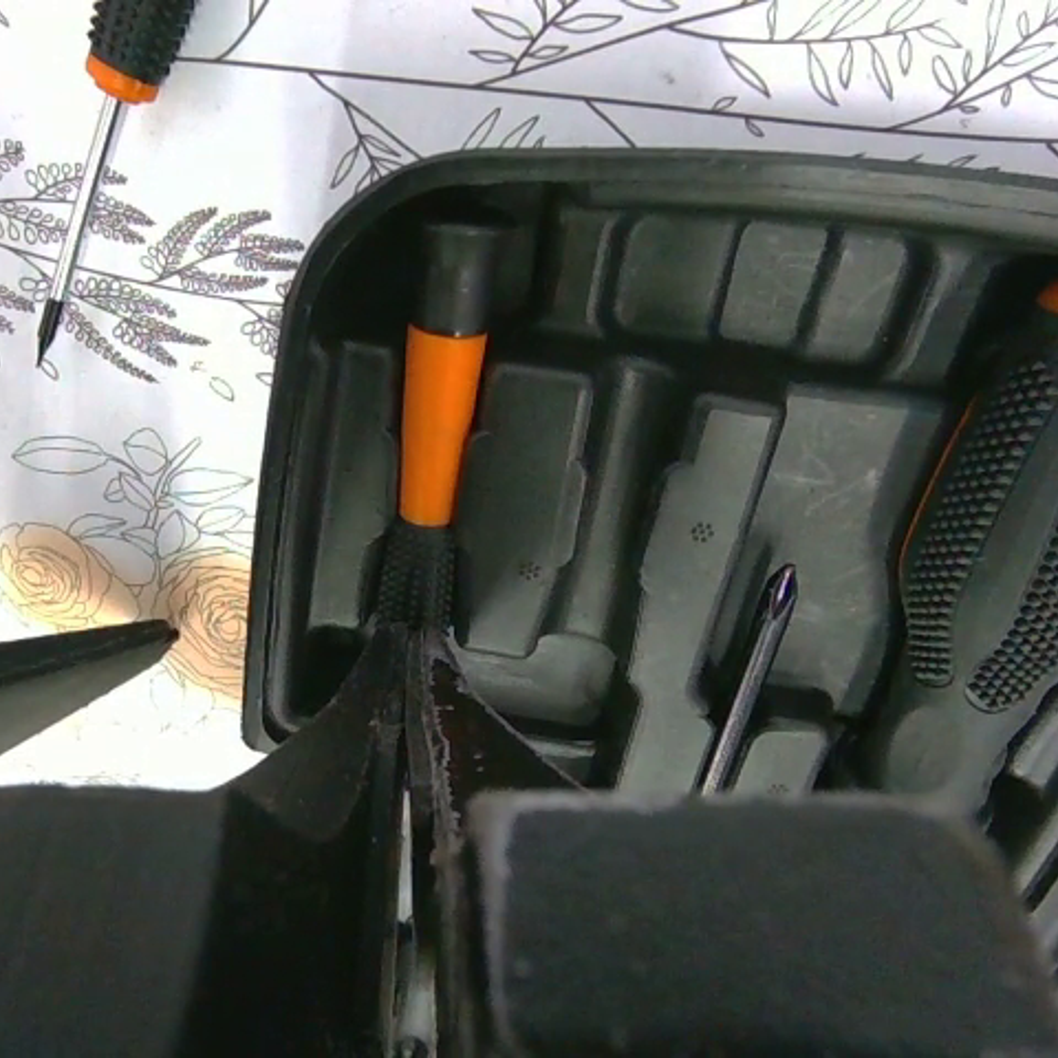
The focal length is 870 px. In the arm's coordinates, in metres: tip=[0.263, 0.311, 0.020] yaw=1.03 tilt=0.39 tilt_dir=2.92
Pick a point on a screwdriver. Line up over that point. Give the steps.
Screwdriver: at (137, 34)
Going straight down, the gripper lands at: (428, 565)
Offset right in the image ≈ -0.042 m
Offset up in the image ≈ 0.093 m
Image right, in the arm's axes = (cos(yaw), sin(yaw)) = (cos(1.03), sin(1.03)) = (0.515, 0.857)
Image up, in the arm's axes = (-sin(yaw), cos(yaw)) = (-0.857, 0.515)
Move = offset right × image right + offset up × image up = -0.042 × (0.515, 0.857) + 0.093 × (-0.857, 0.515) = (-0.101, 0.012) m
New position = tip + move = (0.263, 0.311) + (-0.101, 0.012) = (0.162, 0.323) m
Distance to move = √((-0.101)² + 0.012²) = 0.102 m
Lined up already (within 0.02 m)? 0.102 ≥ 0.02, so no
